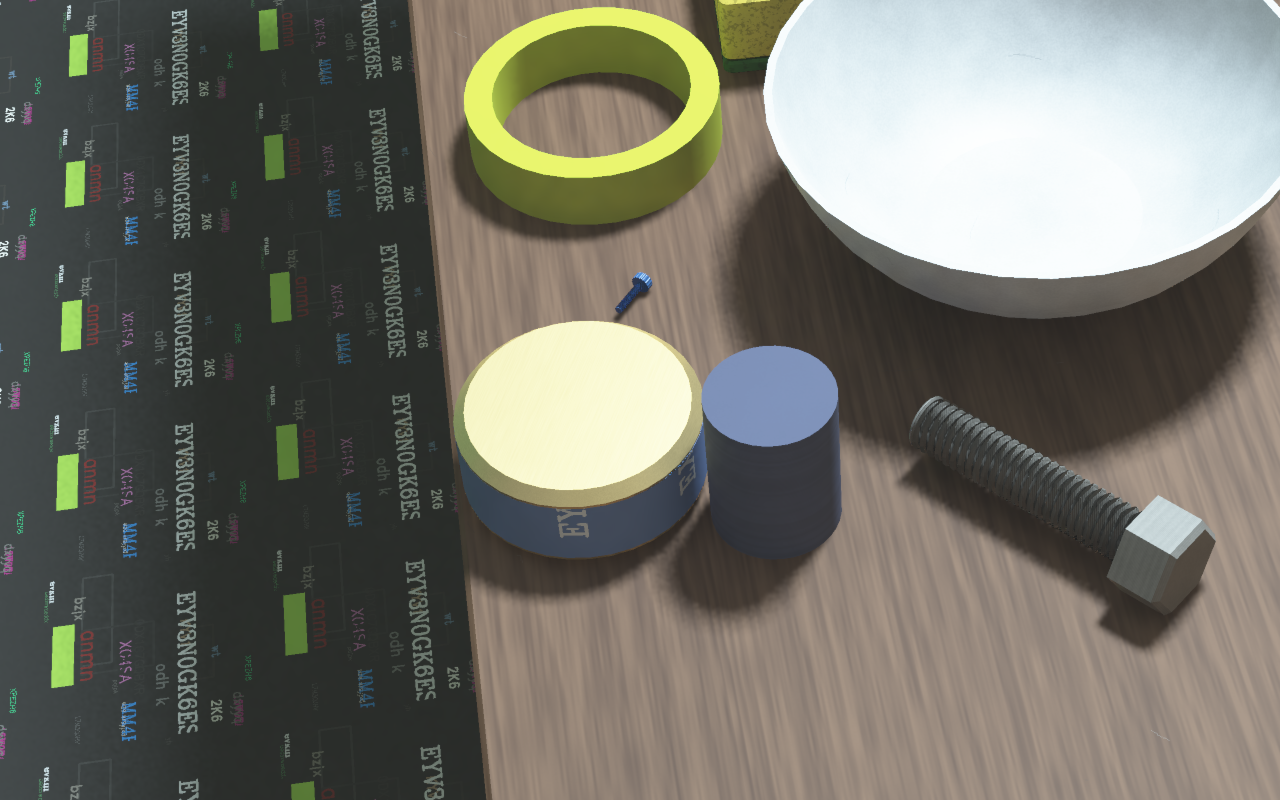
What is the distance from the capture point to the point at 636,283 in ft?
3.399

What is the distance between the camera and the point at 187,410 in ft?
6.577

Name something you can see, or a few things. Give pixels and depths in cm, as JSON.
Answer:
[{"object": "bolt", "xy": [639, 285], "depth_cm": 103.5}]

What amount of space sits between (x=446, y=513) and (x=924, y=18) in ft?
2.976

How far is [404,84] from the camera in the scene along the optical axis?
7.300ft

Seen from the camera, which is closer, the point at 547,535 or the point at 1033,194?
the point at 547,535

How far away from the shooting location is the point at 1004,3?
1079 millimetres

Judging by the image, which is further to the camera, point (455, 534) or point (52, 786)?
point (455, 534)

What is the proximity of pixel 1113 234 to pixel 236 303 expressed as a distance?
1.138 m

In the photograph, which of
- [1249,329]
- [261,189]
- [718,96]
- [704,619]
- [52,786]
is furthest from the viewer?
[261,189]

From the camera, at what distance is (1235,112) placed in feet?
3.400

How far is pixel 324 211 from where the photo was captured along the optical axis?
6.999 ft

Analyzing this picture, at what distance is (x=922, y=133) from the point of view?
3.520 ft

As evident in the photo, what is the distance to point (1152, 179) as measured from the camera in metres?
1.052

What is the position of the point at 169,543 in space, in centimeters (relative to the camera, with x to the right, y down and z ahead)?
(-31.8, 9.7, 192.2)

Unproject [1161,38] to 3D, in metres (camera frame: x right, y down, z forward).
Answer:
(0.195, -0.135, 1.063)

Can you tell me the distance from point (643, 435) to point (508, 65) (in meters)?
0.214

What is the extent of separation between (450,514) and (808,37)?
36.33 inches
